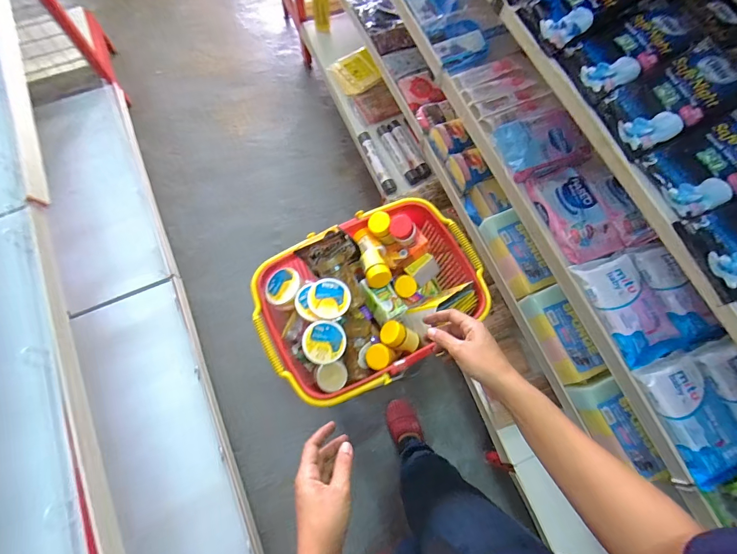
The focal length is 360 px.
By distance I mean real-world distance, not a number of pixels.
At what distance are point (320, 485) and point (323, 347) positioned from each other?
0.819 ft

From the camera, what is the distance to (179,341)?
1158mm

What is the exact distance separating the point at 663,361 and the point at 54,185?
186.7cm

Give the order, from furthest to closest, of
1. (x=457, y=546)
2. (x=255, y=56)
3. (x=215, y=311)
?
(x=255, y=56) > (x=215, y=311) > (x=457, y=546)

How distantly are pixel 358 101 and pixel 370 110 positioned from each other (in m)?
0.057

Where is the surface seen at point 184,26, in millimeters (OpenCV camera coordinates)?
(-973, -1318, 1901)

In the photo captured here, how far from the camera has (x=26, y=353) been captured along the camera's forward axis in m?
0.612

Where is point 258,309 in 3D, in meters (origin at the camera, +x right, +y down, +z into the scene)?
(-0.200, 0.059, 0.658)

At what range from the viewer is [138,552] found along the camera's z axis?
928 mm

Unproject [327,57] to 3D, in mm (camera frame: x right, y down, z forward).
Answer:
(-191, -1014, 1665)

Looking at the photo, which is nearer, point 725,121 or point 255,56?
point 725,121

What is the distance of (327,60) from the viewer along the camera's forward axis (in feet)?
5.494

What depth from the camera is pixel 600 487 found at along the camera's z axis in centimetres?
35.4

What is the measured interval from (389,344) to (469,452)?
32.33 inches

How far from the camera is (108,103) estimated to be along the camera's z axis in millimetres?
1448

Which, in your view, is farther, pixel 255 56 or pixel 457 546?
pixel 255 56

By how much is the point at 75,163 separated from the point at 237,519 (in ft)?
4.593

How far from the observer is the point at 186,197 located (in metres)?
1.573

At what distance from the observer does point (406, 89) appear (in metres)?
1.098

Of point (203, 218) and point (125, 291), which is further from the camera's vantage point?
point (203, 218)

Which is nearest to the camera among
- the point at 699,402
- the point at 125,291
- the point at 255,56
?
the point at 699,402

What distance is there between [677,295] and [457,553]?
56.3 cm

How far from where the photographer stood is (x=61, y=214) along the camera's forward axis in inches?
51.83
